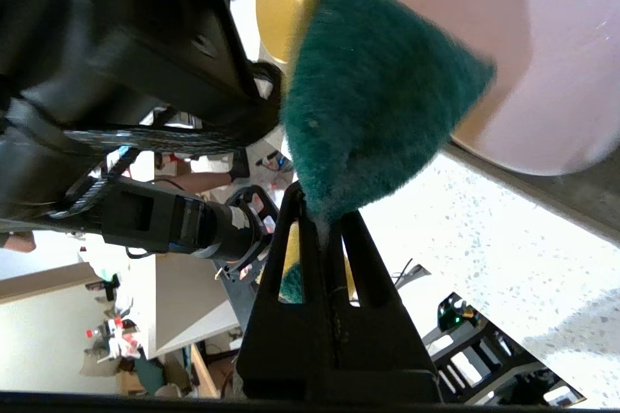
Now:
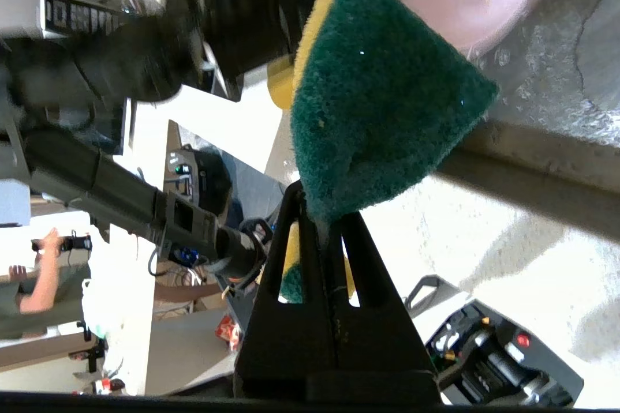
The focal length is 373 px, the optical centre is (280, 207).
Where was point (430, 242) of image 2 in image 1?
[483, 276]
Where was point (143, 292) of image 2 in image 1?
hidden
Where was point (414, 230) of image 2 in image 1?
[460, 254]
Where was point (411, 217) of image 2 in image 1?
[458, 236]
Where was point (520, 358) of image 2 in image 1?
hidden
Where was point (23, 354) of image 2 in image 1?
[45, 281]
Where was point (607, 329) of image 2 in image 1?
out of view
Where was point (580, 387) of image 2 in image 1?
hidden
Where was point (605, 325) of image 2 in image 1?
out of view
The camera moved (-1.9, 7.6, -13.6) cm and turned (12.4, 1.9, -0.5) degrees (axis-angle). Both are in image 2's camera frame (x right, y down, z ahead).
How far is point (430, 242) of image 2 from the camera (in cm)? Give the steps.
Match in image 1: (483, 276)
Lens distortion: small
Corrected for the turn = (483, 276) rotated by (-12.4, -1.9, 0.5) degrees = (479, 364)
Shift in y = 364 - 242 = 122 px
Pixels from centre = 364 - 207 = 157 px
Depth = (focal length * move down - pixels from centre * move ahead) / shift = (373 * 7.6 - 157 * (-13.6)) / 122 = (2834.8 - (-2135.2)) / 122 = 4970 / 122 = 40.7 cm
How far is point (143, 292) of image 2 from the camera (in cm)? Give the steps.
Match in image 1: hidden, so can't triangulate
Depth by eye: about 145.7 cm
